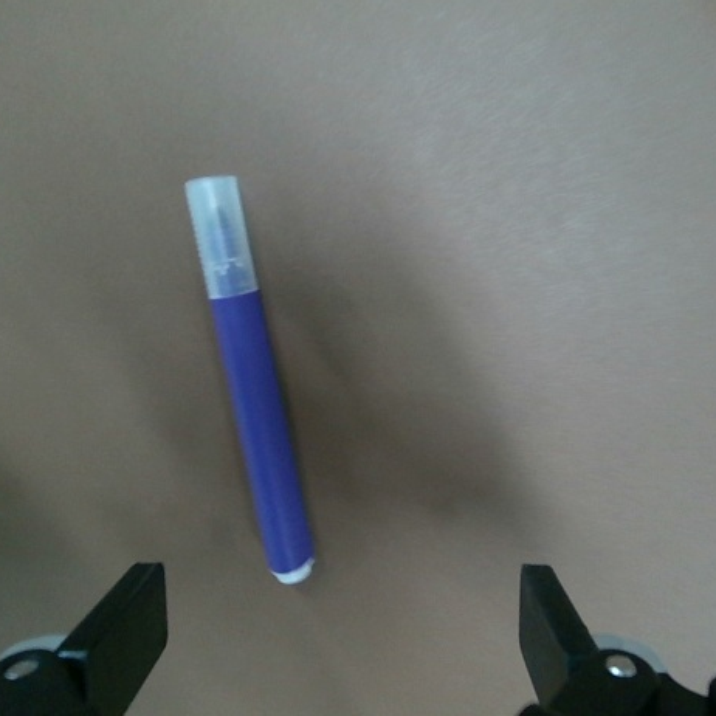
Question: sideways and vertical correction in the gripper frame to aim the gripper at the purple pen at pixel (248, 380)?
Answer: 3.2 cm left, then 5.0 cm up

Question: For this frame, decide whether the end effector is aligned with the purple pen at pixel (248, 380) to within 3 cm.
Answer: No

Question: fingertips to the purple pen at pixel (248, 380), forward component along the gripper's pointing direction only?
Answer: 3.0 cm

